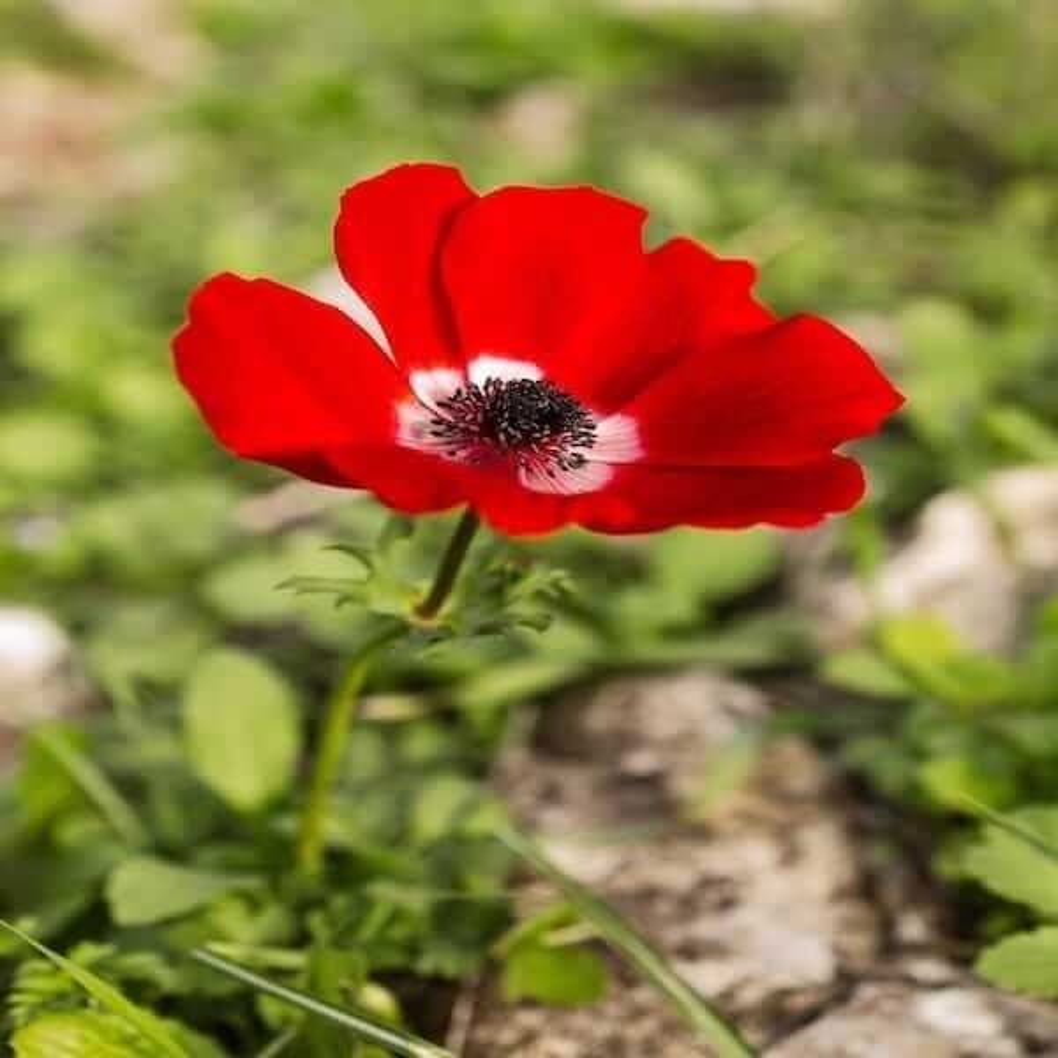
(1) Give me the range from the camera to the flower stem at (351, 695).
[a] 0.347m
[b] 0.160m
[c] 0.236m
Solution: [c]
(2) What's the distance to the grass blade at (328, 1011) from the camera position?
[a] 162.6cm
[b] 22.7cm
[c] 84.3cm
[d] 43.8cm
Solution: [b]
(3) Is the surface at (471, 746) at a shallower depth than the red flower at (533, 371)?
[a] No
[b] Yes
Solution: [a]
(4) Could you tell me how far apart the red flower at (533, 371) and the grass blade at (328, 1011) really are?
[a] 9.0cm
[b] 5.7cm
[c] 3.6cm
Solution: [b]
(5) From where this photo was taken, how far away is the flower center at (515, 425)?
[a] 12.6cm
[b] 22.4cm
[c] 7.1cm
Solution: [b]
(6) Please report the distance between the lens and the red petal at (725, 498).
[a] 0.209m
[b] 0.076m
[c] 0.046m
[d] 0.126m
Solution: [a]
